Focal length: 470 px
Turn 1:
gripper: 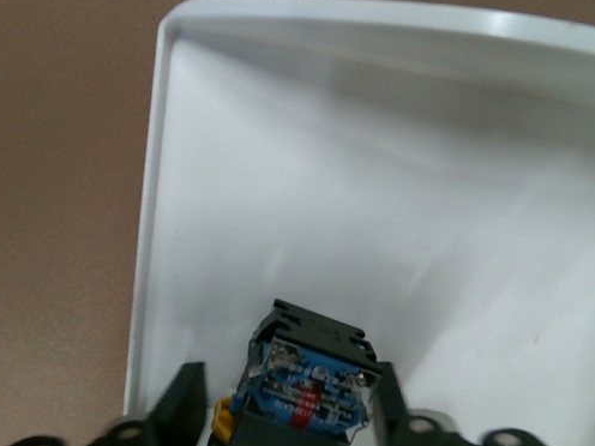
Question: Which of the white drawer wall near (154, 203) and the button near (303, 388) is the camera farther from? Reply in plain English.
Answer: The white drawer wall.

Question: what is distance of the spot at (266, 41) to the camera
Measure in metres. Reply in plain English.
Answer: The camera is 0.152 m from the spot at (266, 41).

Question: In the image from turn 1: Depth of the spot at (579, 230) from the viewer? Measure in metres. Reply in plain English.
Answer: Close to 0.166 m.

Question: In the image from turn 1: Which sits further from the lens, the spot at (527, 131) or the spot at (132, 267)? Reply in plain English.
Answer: My answer is the spot at (132, 267).

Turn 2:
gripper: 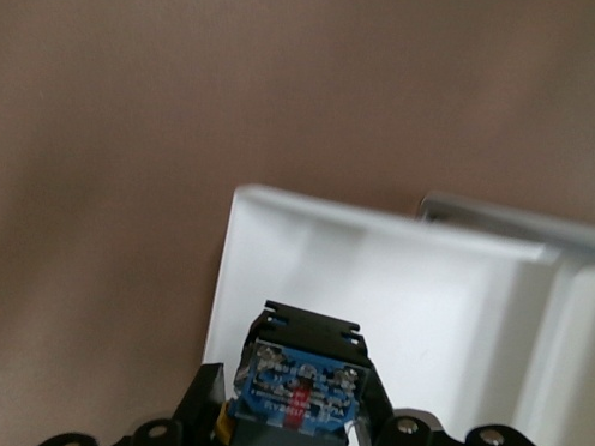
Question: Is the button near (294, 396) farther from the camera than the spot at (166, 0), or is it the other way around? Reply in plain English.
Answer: The spot at (166, 0), I'd say.

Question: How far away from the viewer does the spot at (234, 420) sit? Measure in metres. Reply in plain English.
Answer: 0.130 m.

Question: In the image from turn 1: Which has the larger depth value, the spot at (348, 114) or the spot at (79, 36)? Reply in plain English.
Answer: I think the spot at (79, 36).

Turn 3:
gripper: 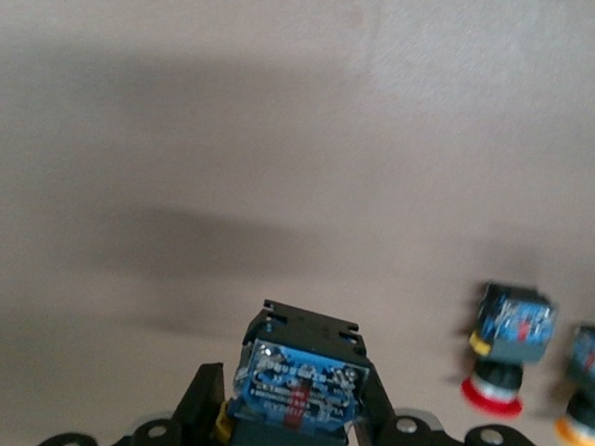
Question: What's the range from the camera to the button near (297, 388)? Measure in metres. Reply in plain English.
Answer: 0.125 m, roughly.

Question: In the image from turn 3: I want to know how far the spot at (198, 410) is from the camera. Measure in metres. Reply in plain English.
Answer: It's 0.131 m away.

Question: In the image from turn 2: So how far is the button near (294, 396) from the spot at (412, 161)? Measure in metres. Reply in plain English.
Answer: It's about 0.254 m.

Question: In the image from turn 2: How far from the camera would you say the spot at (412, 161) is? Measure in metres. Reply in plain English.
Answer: Looks like 0.346 m.

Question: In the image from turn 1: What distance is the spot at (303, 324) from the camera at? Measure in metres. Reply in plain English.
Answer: Roughly 0.146 m.

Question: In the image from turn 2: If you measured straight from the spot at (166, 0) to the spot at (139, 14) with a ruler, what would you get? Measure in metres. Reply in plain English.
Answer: I get 0.018 m.

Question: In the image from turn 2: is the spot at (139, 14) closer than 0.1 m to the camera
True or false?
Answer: false

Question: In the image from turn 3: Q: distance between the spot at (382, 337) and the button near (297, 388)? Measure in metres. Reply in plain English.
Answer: 0.181 m or so.

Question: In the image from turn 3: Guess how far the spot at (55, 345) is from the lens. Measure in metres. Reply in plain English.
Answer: Depth: 0.305 m.

